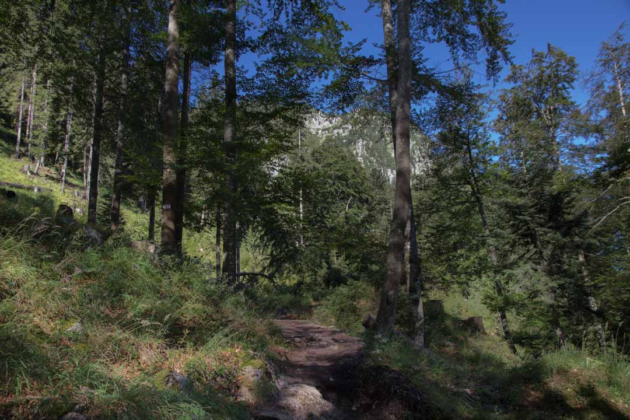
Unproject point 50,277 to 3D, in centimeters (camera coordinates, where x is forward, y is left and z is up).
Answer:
(407, 359, -92)

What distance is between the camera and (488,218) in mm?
15031

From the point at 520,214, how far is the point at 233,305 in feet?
36.1

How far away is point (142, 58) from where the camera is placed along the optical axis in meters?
14.4

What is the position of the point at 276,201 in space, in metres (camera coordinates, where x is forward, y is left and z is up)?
(10.48, 1.36, 0.30)

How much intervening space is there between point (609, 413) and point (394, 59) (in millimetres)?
9020

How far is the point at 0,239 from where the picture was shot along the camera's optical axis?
3.94m

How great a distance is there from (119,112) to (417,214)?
15.4 m

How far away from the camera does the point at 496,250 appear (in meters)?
12.7

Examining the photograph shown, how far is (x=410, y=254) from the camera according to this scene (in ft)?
29.3

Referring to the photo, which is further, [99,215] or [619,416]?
[99,215]

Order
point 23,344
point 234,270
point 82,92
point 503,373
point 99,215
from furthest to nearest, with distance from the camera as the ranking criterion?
1. point 99,215
2. point 82,92
3. point 234,270
4. point 503,373
5. point 23,344

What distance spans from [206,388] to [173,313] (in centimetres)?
156

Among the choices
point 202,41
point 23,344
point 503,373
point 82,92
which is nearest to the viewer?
point 23,344

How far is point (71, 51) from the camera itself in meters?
11.6

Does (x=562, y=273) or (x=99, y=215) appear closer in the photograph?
(x=562, y=273)

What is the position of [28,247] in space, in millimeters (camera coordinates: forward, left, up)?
(4254, 4066, -526)

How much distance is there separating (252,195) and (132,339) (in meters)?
6.92

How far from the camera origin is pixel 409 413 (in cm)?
416

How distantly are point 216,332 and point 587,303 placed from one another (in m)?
12.2

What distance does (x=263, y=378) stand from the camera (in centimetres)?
414

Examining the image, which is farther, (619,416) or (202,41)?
(202,41)

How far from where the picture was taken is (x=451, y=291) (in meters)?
16.0
